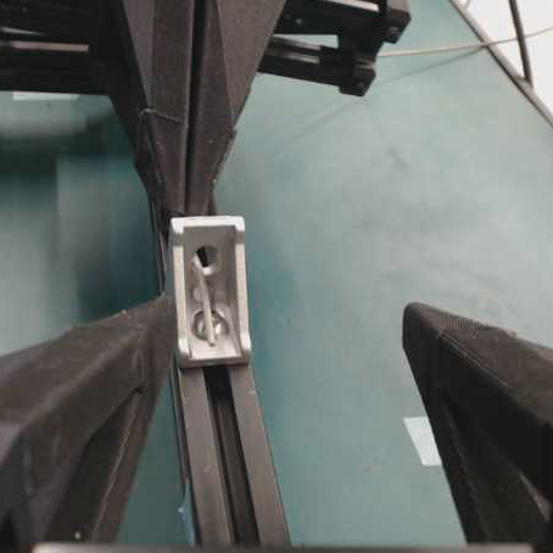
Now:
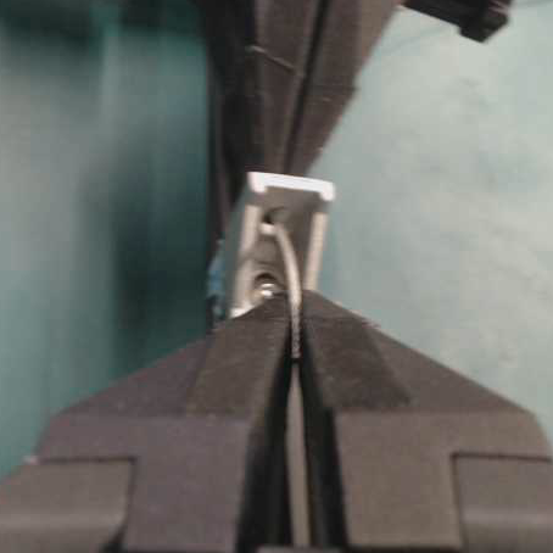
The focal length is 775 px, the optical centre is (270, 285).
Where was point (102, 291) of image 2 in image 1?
hidden
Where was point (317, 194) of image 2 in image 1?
[232, 227]
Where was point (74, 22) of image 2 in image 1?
[29, 160]
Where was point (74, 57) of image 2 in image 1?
[32, 187]
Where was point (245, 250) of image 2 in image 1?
[178, 288]
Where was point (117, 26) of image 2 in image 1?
[67, 158]
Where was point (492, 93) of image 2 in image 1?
[413, 155]
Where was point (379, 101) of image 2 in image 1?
[310, 178]
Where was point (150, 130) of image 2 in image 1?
[105, 233]
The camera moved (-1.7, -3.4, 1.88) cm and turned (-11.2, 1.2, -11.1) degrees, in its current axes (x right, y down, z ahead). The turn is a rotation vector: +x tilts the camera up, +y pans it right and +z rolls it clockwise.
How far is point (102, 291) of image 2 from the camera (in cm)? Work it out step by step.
In image 1: hidden, so can't triangulate
Estimated depth ≈ 21.2 cm
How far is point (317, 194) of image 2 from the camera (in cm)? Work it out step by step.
In image 1: (232, 227)
Lens distortion: small
Corrected for the turn = (232, 227) rotated by (11.2, -1.2, 11.1) degrees = (241, 63)
Parallax in y = 63 - 194 = -131 px
Pixels from centre = 63 - 285 = -222 px
Depth = (focal length * move down - pixels from centre * move ahead) / parallax = (775 * (-3.4) - (-222) * 1.88) / (-131) = (-2635 - (-417.36)) / (-131) = -2217.64 / (-131) = 16.9 cm
